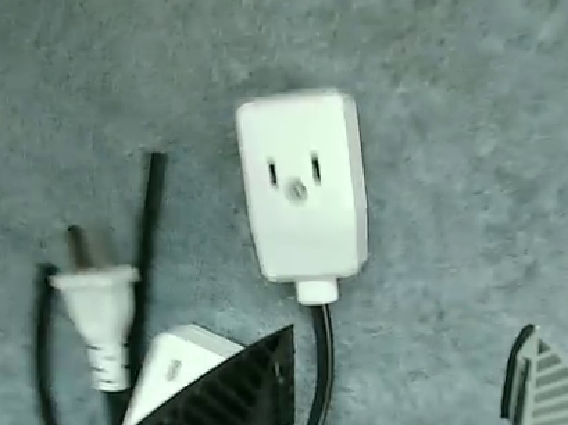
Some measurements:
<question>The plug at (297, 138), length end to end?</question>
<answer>About 5.3 cm.</answer>
